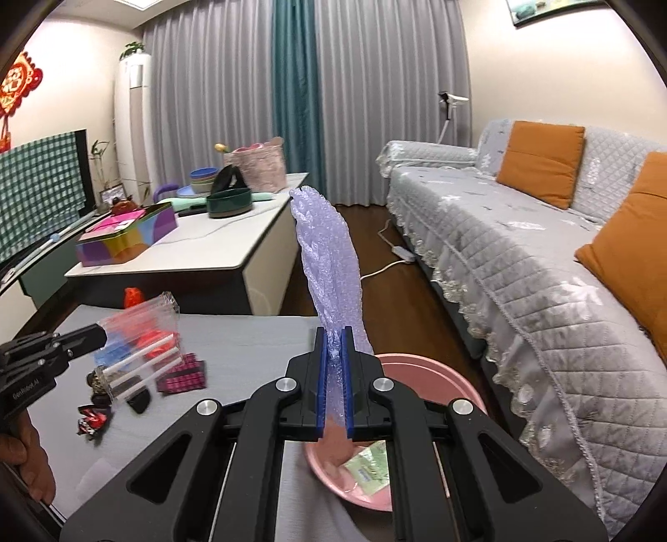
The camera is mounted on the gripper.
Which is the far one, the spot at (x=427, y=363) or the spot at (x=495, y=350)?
Measured from the camera, the farther of the spot at (x=427, y=363) and the spot at (x=495, y=350) is the spot at (x=495, y=350).
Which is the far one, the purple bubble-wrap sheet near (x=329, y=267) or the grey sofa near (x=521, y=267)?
Measured from the camera, the farther of the purple bubble-wrap sheet near (x=329, y=267) and the grey sofa near (x=521, y=267) is the grey sofa.
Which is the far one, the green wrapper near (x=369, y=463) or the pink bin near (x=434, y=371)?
Measured from the camera, the farther of the green wrapper near (x=369, y=463) and the pink bin near (x=434, y=371) is the green wrapper.
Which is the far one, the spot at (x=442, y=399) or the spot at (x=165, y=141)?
Measured from the camera, the farther of the spot at (x=442, y=399) and the spot at (x=165, y=141) is the spot at (x=165, y=141).
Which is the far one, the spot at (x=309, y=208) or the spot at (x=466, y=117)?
Measured from the camera, the farther of the spot at (x=309, y=208) and the spot at (x=466, y=117) is the spot at (x=466, y=117).
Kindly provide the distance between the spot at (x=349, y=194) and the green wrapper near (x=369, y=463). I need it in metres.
The green wrapper near (x=369, y=463) lies at a distance from the spot at (x=349, y=194) of about 2.071 m.
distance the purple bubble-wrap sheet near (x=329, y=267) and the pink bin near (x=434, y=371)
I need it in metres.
The 3D distance between the purple bubble-wrap sheet near (x=329, y=267) and the pink bin near (x=434, y=371) comes to 0.327 m.
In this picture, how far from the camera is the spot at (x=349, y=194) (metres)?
The image puts the spot at (x=349, y=194) at a depth of 2.182 m.
